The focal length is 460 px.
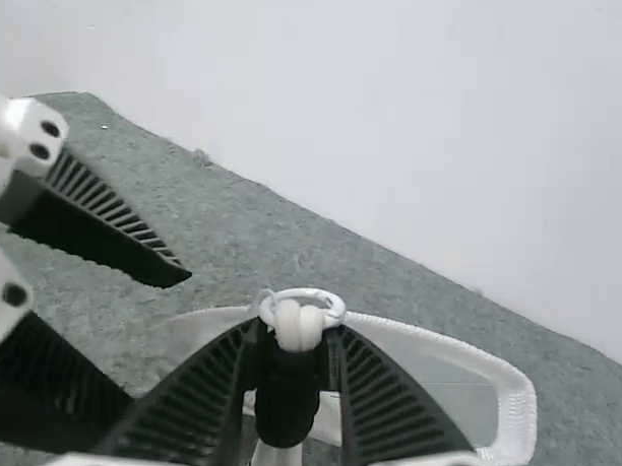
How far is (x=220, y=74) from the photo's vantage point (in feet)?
1.914

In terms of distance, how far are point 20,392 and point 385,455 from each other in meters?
0.094

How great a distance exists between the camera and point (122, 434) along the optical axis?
0.082 m

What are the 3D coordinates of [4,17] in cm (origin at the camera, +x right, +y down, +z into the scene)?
(-49.6, -34.9, 75.0)

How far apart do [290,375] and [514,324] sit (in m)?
0.385

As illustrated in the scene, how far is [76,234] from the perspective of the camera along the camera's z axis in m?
0.158

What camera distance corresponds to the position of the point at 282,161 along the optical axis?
58.5 centimetres

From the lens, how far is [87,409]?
0.132 metres

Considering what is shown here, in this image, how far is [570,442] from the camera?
33.7 centimetres

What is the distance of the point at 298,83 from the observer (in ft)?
1.759

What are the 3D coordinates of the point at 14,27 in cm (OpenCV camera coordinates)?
(-47.4, -32.9, 74.3)

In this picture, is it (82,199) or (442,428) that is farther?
(82,199)

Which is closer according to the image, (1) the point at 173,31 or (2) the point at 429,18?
(2) the point at 429,18

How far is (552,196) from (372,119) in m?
0.201

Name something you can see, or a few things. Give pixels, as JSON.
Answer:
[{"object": "pouch", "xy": [446, 383]}]

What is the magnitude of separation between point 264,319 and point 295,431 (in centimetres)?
3.3

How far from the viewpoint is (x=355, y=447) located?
0.083 metres

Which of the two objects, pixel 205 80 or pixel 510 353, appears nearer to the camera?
pixel 510 353
